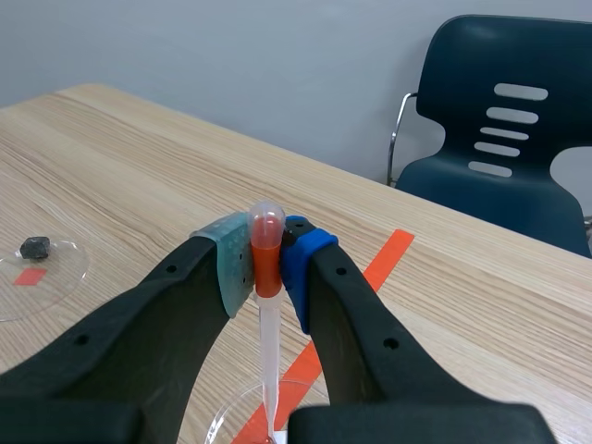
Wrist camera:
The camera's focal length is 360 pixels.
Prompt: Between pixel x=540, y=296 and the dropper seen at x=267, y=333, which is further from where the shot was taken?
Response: pixel x=540, y=296

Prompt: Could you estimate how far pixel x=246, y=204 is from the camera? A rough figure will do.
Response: 40cm

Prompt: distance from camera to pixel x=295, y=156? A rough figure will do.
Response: 47cm

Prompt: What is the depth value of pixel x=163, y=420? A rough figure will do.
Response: 7cm

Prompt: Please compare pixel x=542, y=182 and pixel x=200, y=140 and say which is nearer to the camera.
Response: pixel x=200, y=140

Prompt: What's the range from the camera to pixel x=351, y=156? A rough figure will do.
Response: 109cm

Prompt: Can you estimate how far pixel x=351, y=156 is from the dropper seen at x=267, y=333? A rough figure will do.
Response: 100cm

